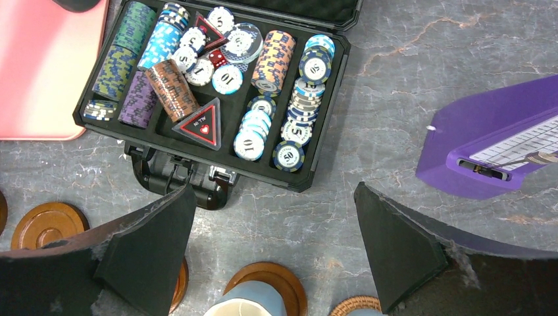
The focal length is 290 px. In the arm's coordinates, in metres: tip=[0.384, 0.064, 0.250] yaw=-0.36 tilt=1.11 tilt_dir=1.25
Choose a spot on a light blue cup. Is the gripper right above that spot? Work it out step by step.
Light blue cup: at (243, 300)
Where the gripper would land: (290, 210)
Offset right in the image ~ -0.039 m
Offset up in the image ~ -0.084 m
Image right, in the arm's axes = (cos(yaw), sin(yaw)) = (cos(-0.36), sin(-0.36)) = (0.936, -0.352)
Image up, in the arm's axes = (-sin(yaw), cos(yaw)) = (0.352, 0.936)
Move = offset right * image right + offset up * image up = -0.039 * (0.936, -0.352) + (-0.084) * (0.352, 0.936) = (-0.066, -0.065) m
Target = tip + move = (0.384, 0.064) + (-0.066, -0.065) = (0.318, -0.001) m
Distance to move = sqrt((-0.066)**2 + (-0.065)**2) = 0.093 m
Lined up (within 0.02 m)? 0.093 >= 0.02, so no
